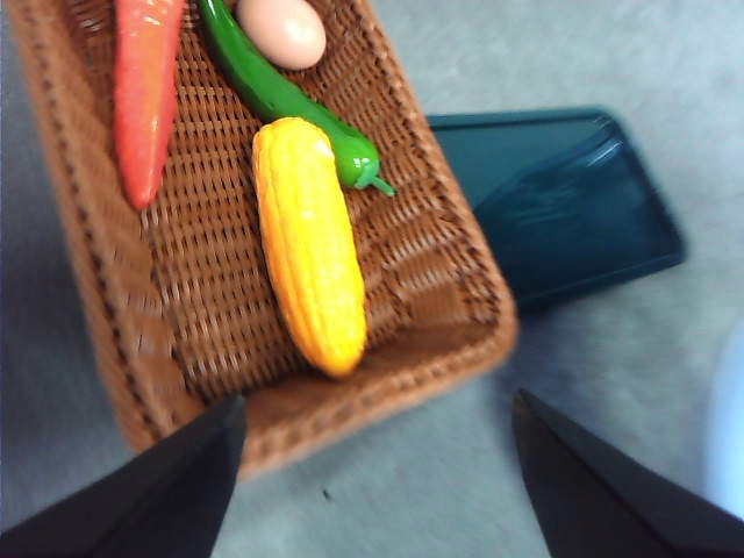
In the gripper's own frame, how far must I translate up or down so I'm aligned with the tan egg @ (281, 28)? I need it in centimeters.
10.2 centimeters up.
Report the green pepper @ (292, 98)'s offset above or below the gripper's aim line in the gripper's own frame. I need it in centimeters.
6.2 centimeters up.
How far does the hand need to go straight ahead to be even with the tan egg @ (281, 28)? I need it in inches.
10.0 inches.
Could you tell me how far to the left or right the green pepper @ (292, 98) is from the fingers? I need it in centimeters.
5.4 centimeters left.
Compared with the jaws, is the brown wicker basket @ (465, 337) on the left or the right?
Right.
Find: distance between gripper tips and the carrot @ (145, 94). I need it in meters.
0.229 meters.
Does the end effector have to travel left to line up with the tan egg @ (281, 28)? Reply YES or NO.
YES.
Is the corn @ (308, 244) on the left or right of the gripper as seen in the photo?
Left.
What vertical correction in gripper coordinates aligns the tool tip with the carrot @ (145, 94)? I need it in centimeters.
6.5 centimeters up.
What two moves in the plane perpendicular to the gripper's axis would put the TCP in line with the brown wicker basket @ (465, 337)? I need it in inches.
1.7 inches right, then 2.2 inches down.
